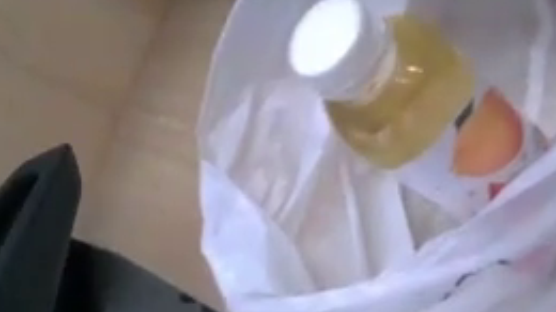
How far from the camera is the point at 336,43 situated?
29.4cm

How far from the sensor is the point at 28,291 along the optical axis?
0.099 metres

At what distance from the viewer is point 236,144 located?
0.431 meters

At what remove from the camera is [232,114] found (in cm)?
43.7

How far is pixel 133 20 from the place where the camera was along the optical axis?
2.345 feet

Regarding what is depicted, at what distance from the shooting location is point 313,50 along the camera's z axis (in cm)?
30.2

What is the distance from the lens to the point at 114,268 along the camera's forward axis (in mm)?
1773

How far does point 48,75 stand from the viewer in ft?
2.222
